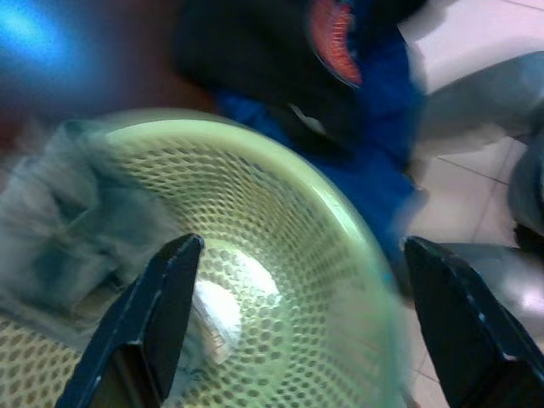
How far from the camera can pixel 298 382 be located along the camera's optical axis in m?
0.29

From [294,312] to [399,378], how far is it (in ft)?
0.34

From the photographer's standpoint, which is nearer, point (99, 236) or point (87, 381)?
point (87, 381)

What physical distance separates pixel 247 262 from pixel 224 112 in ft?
0.48

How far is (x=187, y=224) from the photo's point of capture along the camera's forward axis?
12.21 inches

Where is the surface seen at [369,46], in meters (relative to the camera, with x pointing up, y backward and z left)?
(0.133, -0.298, -0.084)

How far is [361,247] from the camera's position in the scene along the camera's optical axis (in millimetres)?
234

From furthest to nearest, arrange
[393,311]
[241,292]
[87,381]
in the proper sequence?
[241,292], [393,311], [87,381]

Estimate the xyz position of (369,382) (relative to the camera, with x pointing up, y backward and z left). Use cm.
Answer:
(-12.5, -24.0, -6.8)

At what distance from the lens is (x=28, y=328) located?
24.0cm

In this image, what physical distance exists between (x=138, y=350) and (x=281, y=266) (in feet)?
0.80

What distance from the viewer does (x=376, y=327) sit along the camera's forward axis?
237 millimetres

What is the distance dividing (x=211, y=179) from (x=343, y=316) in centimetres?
14.8

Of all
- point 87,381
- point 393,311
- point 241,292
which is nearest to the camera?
point 87,381

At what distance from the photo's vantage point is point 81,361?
0.07m

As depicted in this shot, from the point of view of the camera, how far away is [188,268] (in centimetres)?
10.2

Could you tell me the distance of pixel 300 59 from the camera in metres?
0.27

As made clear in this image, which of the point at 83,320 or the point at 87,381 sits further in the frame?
the point at 83,320

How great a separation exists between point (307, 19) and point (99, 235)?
0.23m

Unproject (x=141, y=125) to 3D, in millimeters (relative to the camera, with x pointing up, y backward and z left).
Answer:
(54, -246, 92)

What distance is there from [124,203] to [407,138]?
0.788 ft

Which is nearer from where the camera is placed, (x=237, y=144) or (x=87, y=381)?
(x=87, y=381)

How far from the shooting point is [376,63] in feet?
0.98
